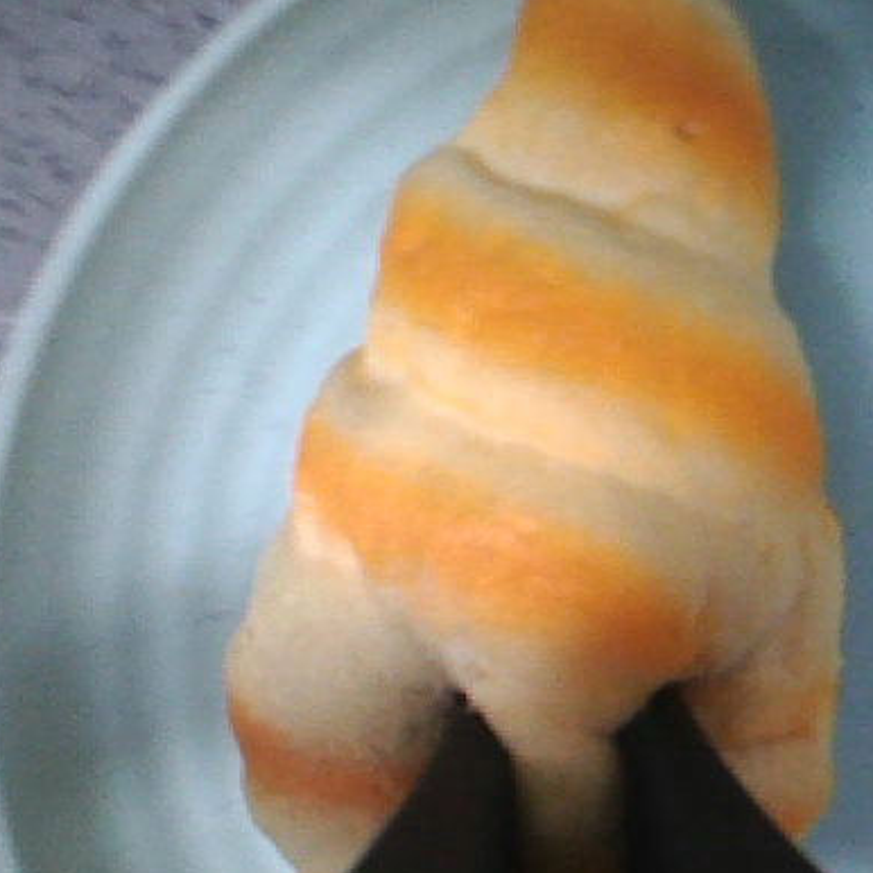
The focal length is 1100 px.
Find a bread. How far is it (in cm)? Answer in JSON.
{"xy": [566, 399], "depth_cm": 10.7}
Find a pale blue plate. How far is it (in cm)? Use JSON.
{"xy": [116, 514], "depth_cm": 14.0}
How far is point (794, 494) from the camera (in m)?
0.117
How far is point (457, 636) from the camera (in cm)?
10.3
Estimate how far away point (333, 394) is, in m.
0.115
